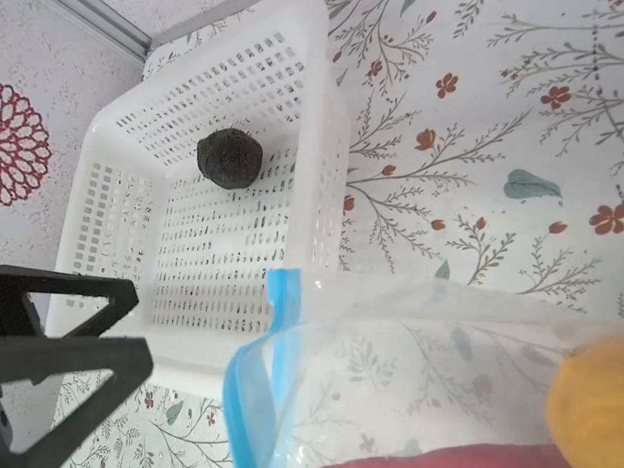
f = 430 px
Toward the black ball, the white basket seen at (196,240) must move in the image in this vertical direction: up.
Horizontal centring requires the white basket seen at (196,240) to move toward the right.
